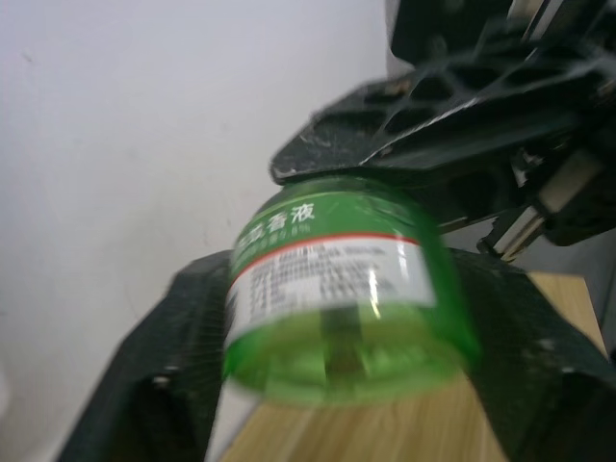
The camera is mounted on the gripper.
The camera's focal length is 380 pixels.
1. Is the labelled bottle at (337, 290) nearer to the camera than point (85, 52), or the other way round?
the labelled bottle at (337, 290)
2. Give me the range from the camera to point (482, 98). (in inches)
~2.9in
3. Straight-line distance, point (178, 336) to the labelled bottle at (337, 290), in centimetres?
~2.7cm
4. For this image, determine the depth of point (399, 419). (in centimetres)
~30.7cm
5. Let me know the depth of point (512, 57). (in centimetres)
~8.3cm
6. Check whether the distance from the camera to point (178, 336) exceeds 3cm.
yes
